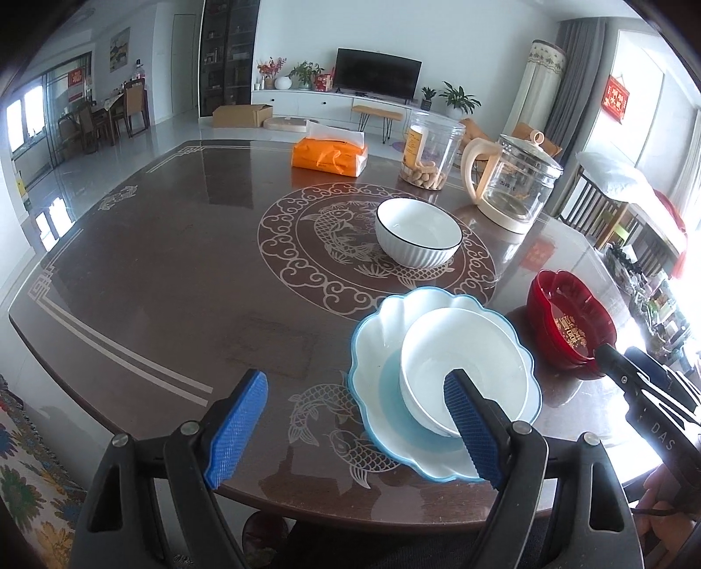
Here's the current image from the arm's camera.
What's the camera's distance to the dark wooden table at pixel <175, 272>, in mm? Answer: 282mm
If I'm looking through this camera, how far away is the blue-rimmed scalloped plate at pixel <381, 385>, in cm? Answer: 22.4cm
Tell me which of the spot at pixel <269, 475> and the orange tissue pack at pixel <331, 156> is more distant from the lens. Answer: the orange tissue pack at pixel <331, 156>
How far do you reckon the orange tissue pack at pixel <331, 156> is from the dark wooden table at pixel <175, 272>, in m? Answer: 0.363m
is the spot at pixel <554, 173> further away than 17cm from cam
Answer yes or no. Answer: yes
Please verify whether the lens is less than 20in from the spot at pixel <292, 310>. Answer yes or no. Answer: yes
